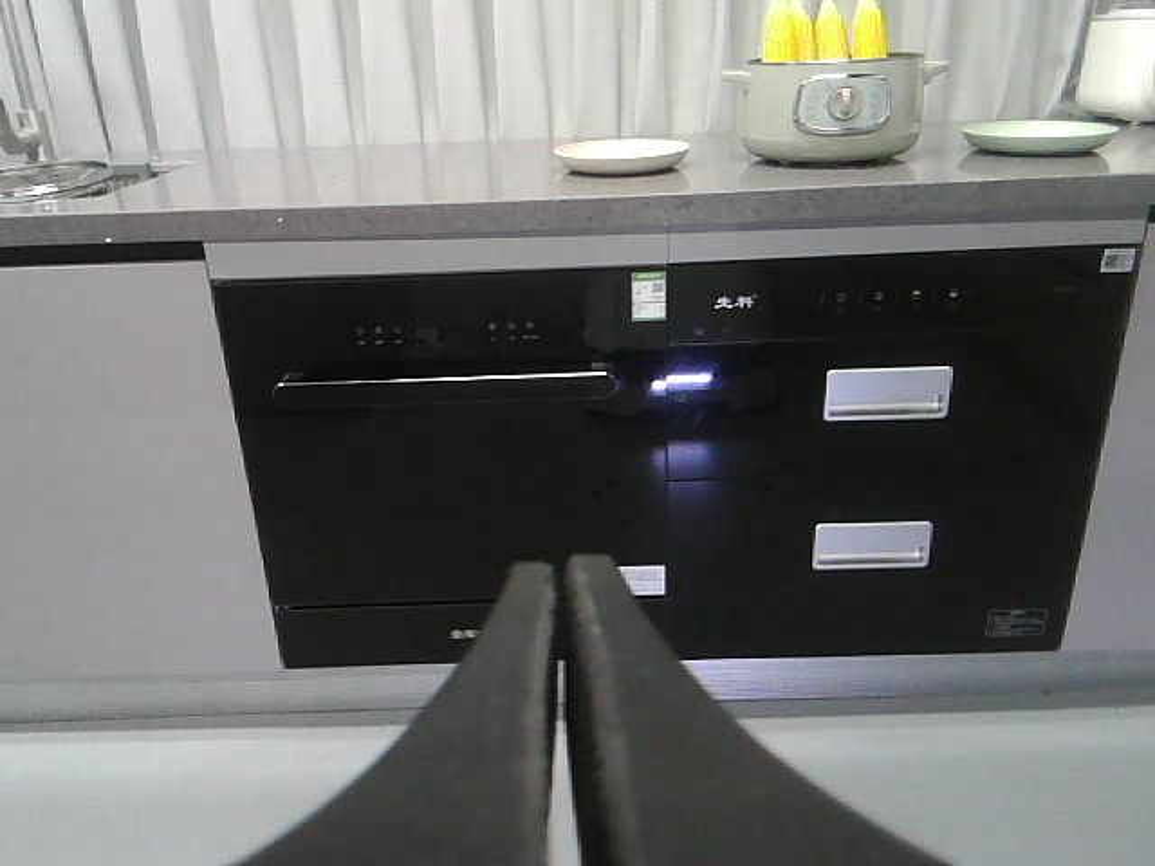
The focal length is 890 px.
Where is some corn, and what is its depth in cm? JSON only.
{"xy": [868, 36], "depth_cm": 125.1}
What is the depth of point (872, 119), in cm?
114.5
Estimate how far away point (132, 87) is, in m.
1.644
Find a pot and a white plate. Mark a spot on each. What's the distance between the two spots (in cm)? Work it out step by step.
Pot: at (823, 109), depth ≈ 114.5 cm
White plate: at (619, 161), depth ≈ 119.3 cm
Offset in the image plane ≈ 26.2 cm
Depth offset = 119.3 − 114.5 = 4.8 cm
Straight-line distance = √(offset in the image plane² + depth offset²) = √(26.2² + 4.8²) = 26.6 cm
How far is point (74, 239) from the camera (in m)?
1.116
